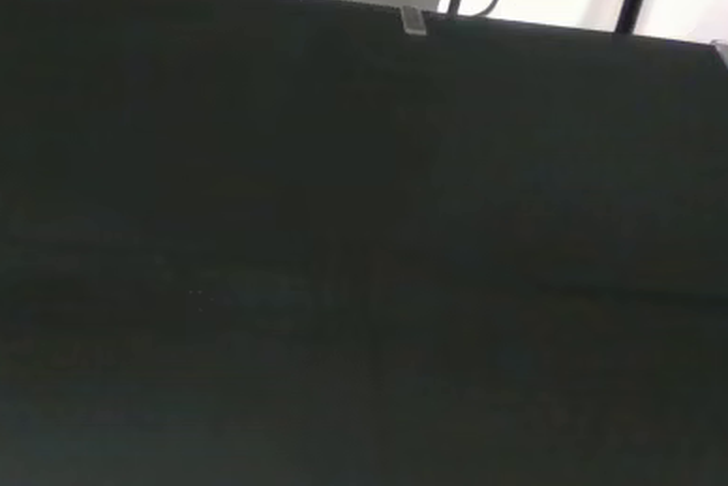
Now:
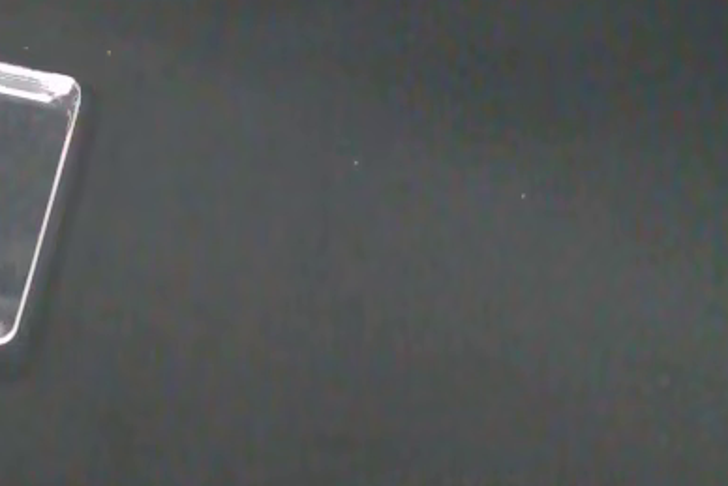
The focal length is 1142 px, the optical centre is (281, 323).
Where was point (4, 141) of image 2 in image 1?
out of view
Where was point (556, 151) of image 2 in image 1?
[215, 464]
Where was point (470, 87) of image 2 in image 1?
[155, 429]
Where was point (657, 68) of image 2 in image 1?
[280, 407]
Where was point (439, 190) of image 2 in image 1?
out of view
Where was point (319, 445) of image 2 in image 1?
out of view
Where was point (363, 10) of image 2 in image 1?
[80, 388]
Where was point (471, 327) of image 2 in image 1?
out of view
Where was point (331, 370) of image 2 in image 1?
out of view
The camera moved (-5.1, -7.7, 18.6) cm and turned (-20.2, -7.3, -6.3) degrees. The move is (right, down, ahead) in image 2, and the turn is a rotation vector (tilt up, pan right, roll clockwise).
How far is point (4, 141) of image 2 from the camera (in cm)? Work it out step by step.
Match in image 1: out of view, so can't triangulate
Depth by eye ~ 37.5 cm
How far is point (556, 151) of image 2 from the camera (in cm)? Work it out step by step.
Match in image 1: (215, 464)
Lens distortion: small
Corrected for the turn = (215, 464) rotated by (20.2, 7.3, 6.3) degrees = (369, 56)
Shift in x = 369 - 556 = -187 px
Pixels from centre = 369 - 281 = 88 px
Depth = (focal length * move right - pixels from centre * move ahead) / shift = (1142 * (-5.1) - 88 * 18.6) / (-187) = (-5824.2 - 1636.8) / (-187) = -7461 / (-187) = 39.9 cm
